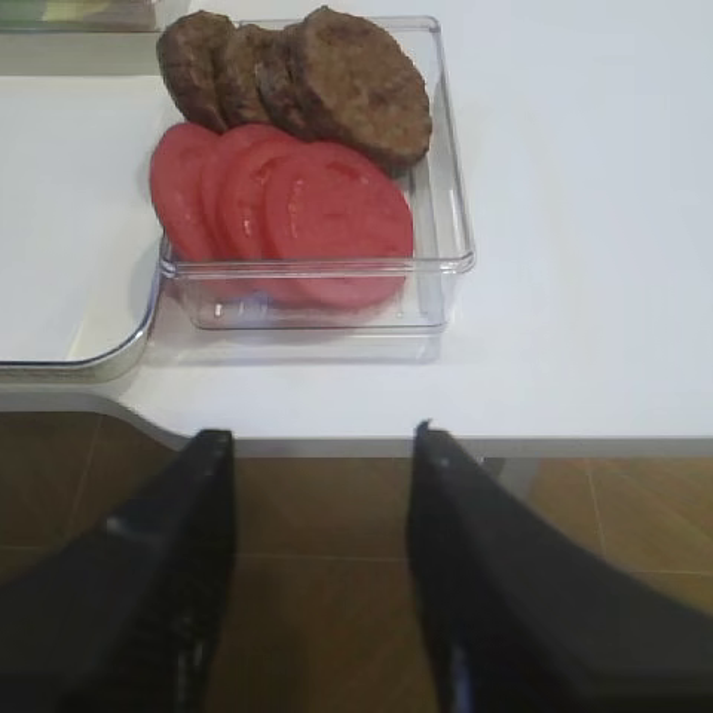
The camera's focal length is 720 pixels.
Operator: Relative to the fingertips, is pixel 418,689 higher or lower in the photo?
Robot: Lower
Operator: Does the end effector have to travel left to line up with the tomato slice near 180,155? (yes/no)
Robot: Yes
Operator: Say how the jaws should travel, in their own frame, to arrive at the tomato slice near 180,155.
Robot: Left 6.3 centimeters, then up 2.2 centimeters, then forward 23.1 centimeters
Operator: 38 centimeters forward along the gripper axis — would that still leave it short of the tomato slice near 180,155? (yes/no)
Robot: No
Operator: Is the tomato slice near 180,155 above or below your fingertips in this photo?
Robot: Above
